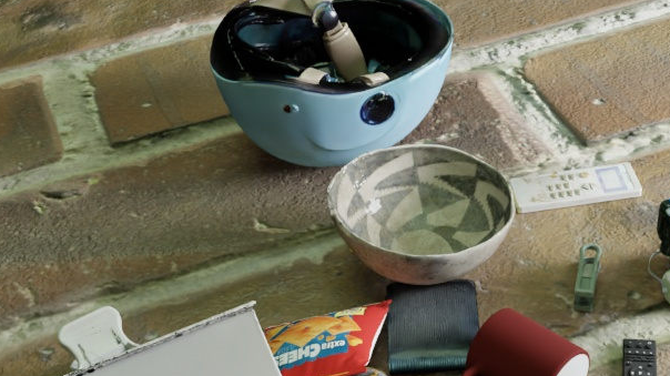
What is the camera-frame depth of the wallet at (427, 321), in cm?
96.5
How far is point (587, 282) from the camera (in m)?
0.986
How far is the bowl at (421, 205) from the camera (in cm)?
99.2
